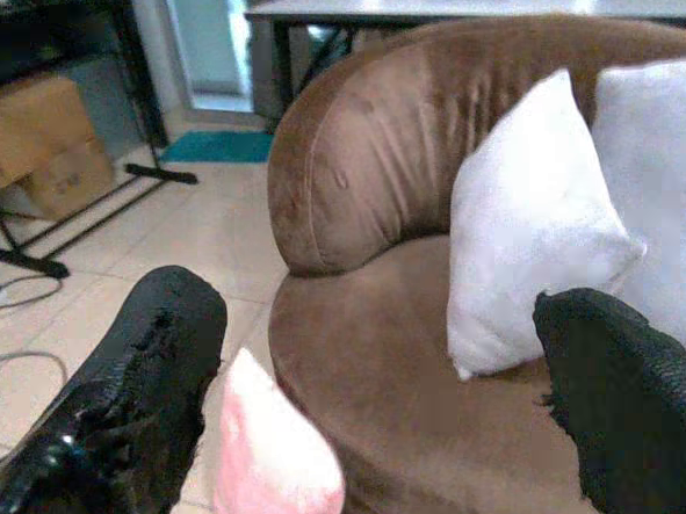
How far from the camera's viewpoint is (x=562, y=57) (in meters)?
0.804

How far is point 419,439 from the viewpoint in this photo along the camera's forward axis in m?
0.554

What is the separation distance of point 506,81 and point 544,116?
192 mm

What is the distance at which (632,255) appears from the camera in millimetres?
439

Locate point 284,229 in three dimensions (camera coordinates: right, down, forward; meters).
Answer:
(-0.092, -0.044, 0.753)

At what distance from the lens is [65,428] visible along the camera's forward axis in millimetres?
61

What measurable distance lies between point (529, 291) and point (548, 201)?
114mm

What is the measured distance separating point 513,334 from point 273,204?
41.3cm

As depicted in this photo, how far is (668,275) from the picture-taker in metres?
0.575

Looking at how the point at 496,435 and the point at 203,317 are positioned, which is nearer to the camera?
the point at 203,317

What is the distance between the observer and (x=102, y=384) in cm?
6.4

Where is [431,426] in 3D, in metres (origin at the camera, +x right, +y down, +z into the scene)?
(0.105, 0.201, 0.558)

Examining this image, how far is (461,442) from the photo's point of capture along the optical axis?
542 mm

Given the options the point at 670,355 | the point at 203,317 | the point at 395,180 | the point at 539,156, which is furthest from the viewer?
the point at 395,180

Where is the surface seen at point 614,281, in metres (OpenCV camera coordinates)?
(0.262, 0.024, 0.453)

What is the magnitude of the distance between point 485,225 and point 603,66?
0.409m

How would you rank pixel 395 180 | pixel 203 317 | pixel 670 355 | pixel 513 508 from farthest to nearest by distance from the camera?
pixel 395 180 → pixel 513 508 → pixel 203 317 → pixel 670 355

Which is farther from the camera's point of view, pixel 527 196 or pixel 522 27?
pixel 522 27

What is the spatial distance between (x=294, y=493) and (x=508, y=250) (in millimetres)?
380

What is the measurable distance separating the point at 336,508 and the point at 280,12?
99.1 centimetres

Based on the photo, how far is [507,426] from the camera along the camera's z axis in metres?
0.546

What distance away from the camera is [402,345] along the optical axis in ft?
2.110

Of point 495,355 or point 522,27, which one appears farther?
point 522,27
